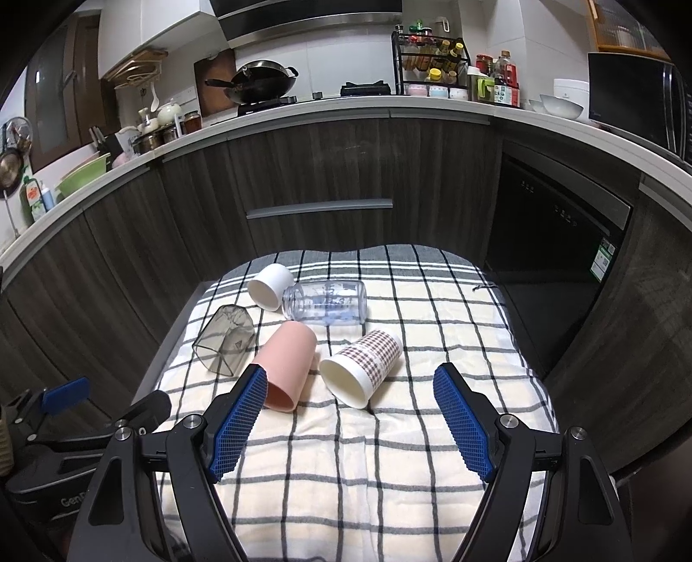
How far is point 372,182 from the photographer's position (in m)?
0.911

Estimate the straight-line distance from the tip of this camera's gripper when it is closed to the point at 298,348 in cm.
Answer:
21.0

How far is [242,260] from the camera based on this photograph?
46.17 inches

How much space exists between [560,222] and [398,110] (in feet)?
2.013

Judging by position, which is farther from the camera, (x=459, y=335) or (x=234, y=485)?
(x=459, y=335)

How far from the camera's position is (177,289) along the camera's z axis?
3.538 ft

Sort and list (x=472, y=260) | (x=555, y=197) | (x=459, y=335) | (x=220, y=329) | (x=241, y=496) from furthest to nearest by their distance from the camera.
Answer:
(x=472, y=260), (x=555, y=197), (x=459, y=335), (x=220, y=329), (x=241, y=496)

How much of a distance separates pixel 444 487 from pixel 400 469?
2.16 inches

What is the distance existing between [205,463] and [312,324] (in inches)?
14.02

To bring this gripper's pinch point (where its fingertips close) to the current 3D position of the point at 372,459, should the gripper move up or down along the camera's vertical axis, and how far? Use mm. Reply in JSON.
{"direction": "down", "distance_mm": 146}

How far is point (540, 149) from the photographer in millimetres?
502

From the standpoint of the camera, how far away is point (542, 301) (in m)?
0.622

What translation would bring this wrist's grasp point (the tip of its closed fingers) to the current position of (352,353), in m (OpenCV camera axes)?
(0.002, 0.028, 0.171)

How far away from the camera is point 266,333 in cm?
42.3

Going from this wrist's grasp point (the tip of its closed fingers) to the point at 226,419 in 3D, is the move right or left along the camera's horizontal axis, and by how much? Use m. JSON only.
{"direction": "left", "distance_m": 0.043}

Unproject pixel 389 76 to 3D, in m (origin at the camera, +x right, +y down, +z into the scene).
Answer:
(0.209, -1.156, 1.022)

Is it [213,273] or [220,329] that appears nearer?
[220,329]

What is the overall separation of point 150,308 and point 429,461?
113.5cm

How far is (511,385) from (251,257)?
1130mm

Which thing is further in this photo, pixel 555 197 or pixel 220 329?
pixel 555 197

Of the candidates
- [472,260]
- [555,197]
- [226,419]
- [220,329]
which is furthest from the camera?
[472,260]

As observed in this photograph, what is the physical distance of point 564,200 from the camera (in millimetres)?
457

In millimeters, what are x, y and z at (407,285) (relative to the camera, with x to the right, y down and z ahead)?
(107, -22, 485)

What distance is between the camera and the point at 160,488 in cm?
21.2

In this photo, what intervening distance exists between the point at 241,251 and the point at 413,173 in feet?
2.659

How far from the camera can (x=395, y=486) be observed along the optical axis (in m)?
0.230

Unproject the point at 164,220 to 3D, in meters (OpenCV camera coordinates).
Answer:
(-0.832, -0.348, 0.948)
